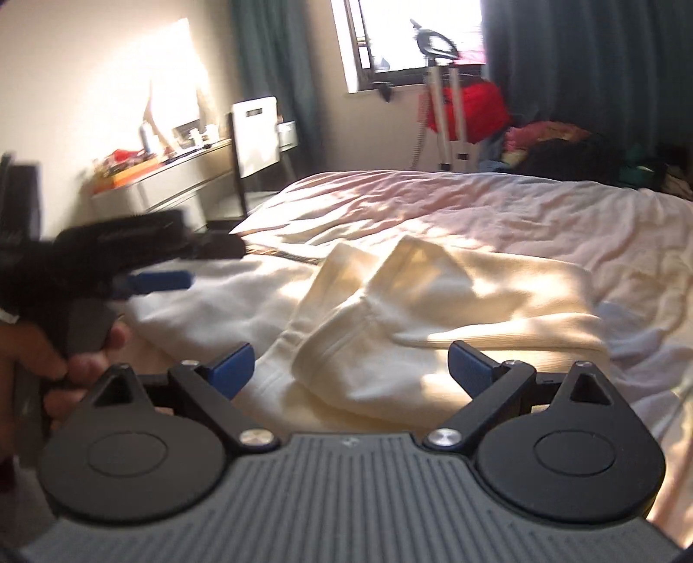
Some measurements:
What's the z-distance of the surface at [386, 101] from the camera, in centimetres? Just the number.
167.4
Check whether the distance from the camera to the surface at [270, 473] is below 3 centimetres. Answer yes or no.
No
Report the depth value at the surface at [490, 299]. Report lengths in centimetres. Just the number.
29.7
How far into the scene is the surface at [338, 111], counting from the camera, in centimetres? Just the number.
183.5
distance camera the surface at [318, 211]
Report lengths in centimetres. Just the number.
63.7
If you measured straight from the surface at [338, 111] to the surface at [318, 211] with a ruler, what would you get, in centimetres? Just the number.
147.3
